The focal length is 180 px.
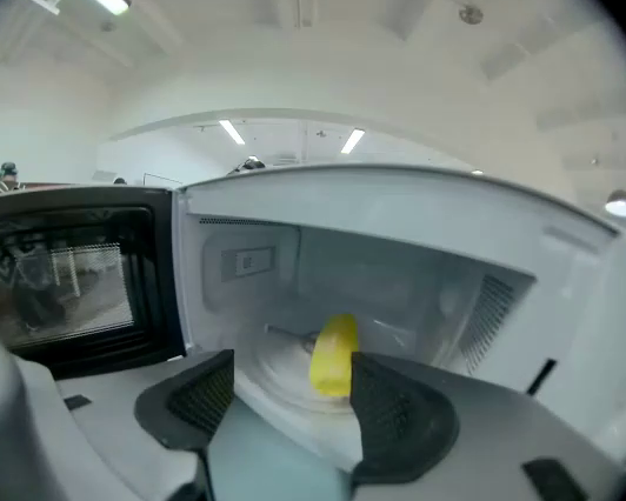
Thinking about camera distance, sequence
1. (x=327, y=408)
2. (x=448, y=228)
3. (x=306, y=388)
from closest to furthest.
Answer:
(x=448, y=228)
(x=327, y=408)
(x=306, y=388)

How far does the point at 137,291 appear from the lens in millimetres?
146

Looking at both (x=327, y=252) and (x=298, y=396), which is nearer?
(x=298, y=396)

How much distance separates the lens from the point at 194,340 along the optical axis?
186mm

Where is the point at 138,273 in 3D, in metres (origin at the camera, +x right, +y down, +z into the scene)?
(-0.195, 0.023, 0.144)

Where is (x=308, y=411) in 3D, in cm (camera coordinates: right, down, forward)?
(0.0, 15.7, 13.7)

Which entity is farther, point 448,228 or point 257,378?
point 257,378

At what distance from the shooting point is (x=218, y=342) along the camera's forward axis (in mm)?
208

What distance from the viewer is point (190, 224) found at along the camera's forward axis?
16.7cm

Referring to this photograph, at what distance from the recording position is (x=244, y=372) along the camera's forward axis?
0.172m

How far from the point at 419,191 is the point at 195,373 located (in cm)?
10.8

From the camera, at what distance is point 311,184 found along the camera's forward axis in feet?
0.250

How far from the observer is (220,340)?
0.694 feet

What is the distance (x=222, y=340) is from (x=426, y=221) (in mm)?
266

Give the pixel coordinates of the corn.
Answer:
(333,358)

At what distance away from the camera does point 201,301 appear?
0.642 ft

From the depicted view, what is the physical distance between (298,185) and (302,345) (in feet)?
0.750

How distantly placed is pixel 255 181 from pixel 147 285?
0.609ft
